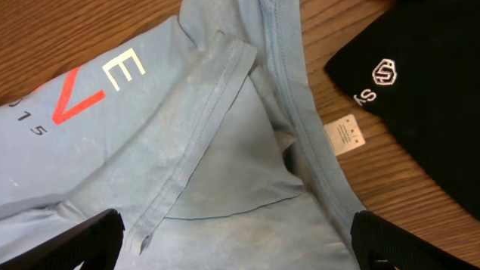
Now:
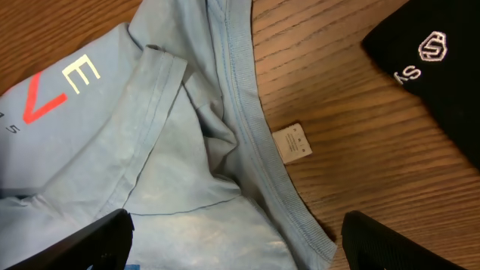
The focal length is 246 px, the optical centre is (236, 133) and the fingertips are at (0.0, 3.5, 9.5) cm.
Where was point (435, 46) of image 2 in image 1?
[387, 71]
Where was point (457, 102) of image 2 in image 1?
[410, 120]
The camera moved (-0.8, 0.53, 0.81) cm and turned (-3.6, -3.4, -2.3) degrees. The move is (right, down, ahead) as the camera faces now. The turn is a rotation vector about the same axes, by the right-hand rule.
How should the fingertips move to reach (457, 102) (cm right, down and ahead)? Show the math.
Match in image 1: (410, 120)
Lens distortion: small
With the camera's turn undone = (410, 120) rotated by (3.6, 3.4, 2.3) degrees = (434, 111)
Parallax in x = 434 - 457 = -23 px
Pixels from centre = 434 - 236 = 198 px
Depth = (focal length * move right - pixels from centre * move ahead) / parallax = (246 * (-0.8) - 198 * 0.81) / (-23) = (-196.8 - 160.38) / (-23) = -357.18 / (-23) = 15.5 cm
Right of the camera ≈ 14.1 cm
Down from the camera ≈ -2.0 cm
Offset = (right, down, depth) - fingertips = (14.1, -2.0, 15.5) - (0.0, 3.5, 9.5) = (14.1, -5.5, 6.0) cm
Between the fingers? no
